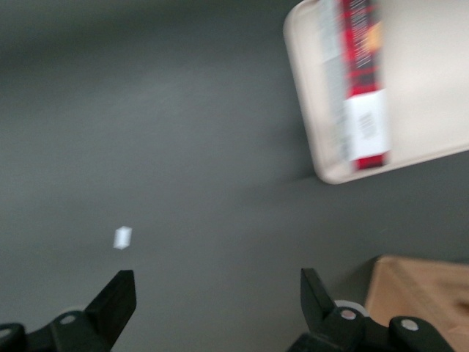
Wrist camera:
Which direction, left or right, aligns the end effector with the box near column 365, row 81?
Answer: Right
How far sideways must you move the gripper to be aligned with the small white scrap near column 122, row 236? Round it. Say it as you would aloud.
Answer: Left: nineteen centimetres
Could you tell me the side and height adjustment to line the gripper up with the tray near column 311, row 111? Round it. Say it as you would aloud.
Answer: Right: thirteen centimetres / up: eleven centimetres
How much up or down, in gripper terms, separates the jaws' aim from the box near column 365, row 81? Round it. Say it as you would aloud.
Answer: Up: fourteen centimetres
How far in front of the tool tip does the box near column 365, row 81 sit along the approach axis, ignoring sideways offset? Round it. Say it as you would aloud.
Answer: Eighteen centimetres
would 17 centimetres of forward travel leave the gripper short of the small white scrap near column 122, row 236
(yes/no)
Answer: Yes
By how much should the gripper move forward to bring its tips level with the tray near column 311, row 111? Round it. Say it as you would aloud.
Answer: Twenty-eight centimetres
